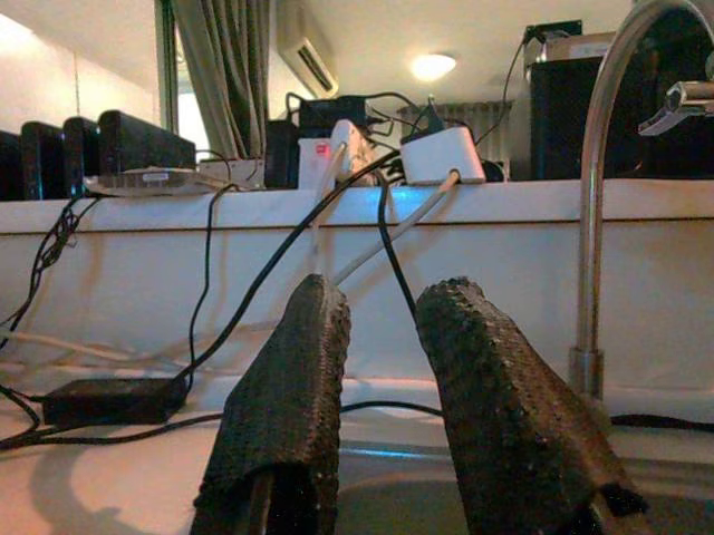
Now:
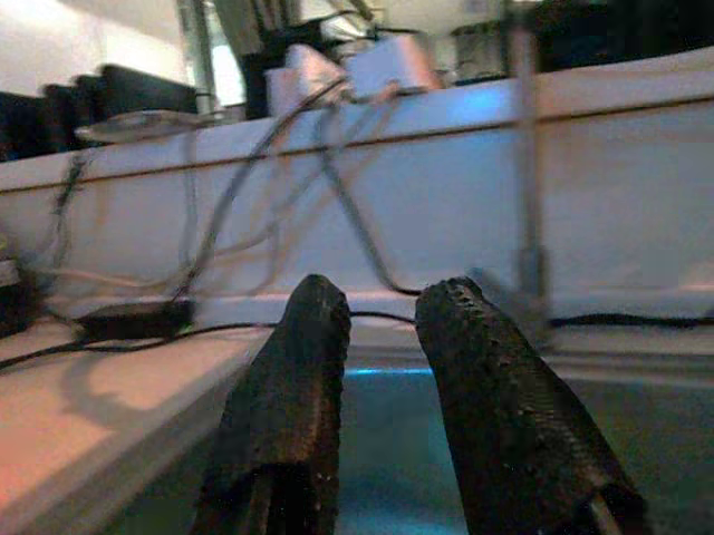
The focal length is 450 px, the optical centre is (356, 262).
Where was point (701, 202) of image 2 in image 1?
out of view
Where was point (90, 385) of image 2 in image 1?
[77, 493]
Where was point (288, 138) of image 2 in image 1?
[332, 213]
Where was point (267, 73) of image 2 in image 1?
[300, 142]
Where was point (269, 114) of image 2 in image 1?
[299, 184]
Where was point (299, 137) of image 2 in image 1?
[346, 213]
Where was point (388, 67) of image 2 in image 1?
[446, 155]
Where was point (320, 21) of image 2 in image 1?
[364, 99]
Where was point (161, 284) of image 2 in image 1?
[151, 358]
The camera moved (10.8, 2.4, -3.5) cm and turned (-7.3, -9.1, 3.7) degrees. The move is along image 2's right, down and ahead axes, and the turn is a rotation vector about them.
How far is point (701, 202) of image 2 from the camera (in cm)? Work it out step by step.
Same point in image 1: out of view, so can't triangulate
Depth by eye ≈ 38.1 cm
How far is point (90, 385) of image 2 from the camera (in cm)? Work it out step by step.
Same point in image 1: (77, 493)
Lens distortion: small
Without the rotation = (77, 493) rotated by (7.3, 9.1, -3.7) degrees = (191, 424)
Shift in x = 191 - 90 = 101 px
Pixels from centre = 191 - 356 = -165 px
Depth = (focal length · move right - pixels from centre · move ahead) / shift = (450 · 10.8 - (-165) · (-3.5)) / 101 = (4860 - 577.5) / 101 = 4282.5 / 101 = 42.4 cm
